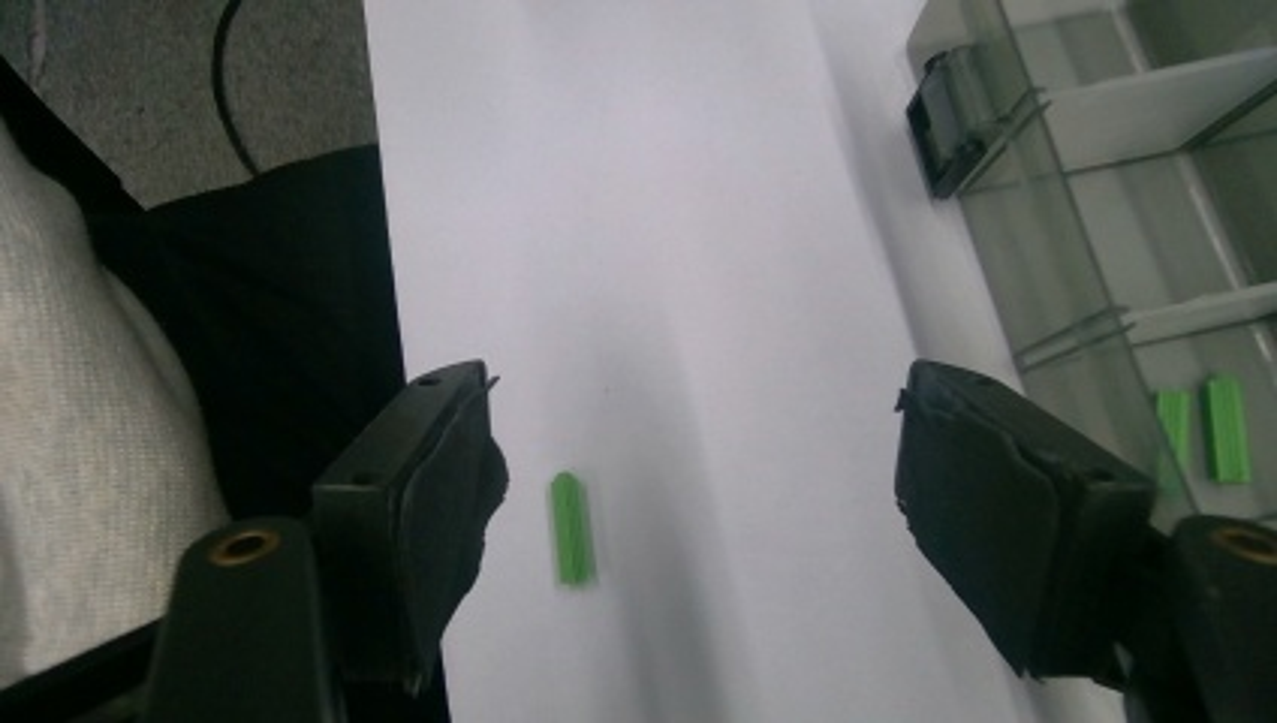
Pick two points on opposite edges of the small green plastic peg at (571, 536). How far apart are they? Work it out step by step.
Real size: about 2.6 cm
Edge pixels: (566, 471), (576, 585)
Size in pixels = sqrt((576 - 566)^2 + (585 - 471)^2) = 114 px
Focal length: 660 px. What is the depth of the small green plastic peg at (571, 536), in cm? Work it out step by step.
Distance = focal length * real size / size in pixels = 660 * 2.6 / 114 = 15.1 cm
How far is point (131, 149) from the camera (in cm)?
88.8
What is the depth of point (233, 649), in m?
0.05
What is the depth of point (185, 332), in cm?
25.2
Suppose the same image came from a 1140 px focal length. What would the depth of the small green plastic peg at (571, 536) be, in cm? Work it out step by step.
Distance = focal length * real size / size in pixels = 1140 * 2.6 / 114 = 26.0 cm
